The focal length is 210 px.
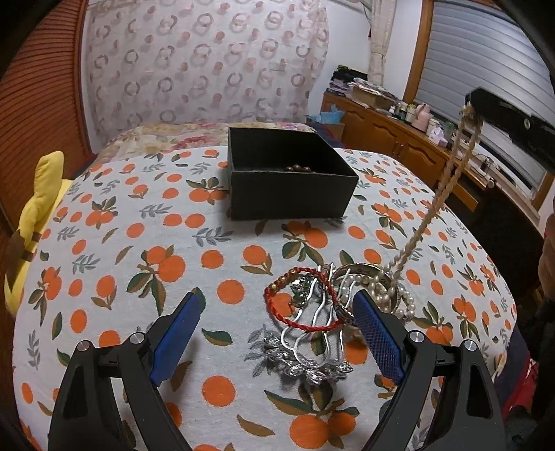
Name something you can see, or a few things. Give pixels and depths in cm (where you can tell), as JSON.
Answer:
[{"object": "red cord bracelet", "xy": [302, 302]}, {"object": "orange-print bedspread", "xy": [139, 243], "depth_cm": 17.4}, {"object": "metal bangle", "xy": [364, 271]}, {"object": "yellow plush toy", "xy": [31, 222]}, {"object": "silver hair comb", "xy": [313, 374], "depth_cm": 11.1}, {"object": "open black box", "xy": [291, 180], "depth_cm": 19.0}]

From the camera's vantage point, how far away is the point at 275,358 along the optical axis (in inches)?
4.71

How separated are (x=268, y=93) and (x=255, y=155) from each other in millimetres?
1962

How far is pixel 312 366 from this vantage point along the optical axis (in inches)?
4.59

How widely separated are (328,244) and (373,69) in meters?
2.282

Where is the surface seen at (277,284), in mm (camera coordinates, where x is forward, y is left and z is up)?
(166, 0, -39)

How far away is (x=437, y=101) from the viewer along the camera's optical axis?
1.178 metres

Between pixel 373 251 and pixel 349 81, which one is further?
pixel 349 81

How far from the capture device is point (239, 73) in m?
1.532

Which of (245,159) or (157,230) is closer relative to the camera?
(157,230)

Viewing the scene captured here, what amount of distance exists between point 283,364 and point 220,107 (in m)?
2.145

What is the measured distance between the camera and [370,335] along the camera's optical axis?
0.087m

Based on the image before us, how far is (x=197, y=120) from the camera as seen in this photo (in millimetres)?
1734

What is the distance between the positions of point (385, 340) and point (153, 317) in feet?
0.488

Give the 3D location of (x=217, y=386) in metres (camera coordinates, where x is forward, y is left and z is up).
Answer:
(0.107, 0.038, -0.095)

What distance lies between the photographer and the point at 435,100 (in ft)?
3.911

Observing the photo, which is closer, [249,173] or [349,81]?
[249,173]

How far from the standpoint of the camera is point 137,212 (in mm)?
202
